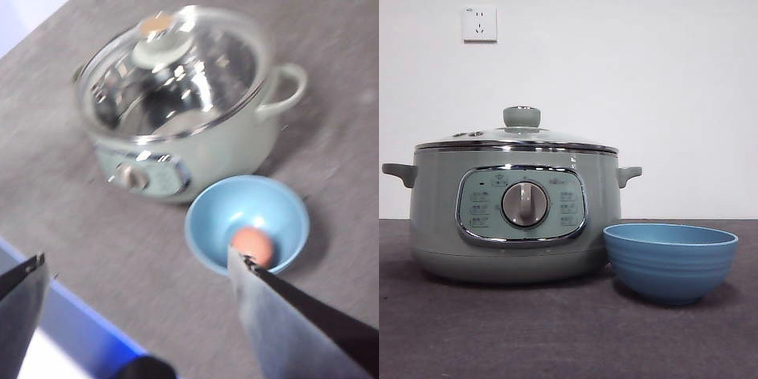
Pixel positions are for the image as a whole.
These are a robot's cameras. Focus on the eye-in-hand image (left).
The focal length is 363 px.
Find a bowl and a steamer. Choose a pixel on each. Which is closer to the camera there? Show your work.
Bowl: pixel (246, 221), depth ~ 42.4 cm
Steamer: pixel (187, 106), depth ~ 53.6 cm
Compare the depths: 42.4 < 53.6
Answer: bowl
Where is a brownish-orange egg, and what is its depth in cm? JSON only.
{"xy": [253, 246], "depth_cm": 37.8}
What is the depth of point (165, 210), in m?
0.484
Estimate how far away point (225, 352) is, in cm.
36.3
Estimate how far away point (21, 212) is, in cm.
55.8
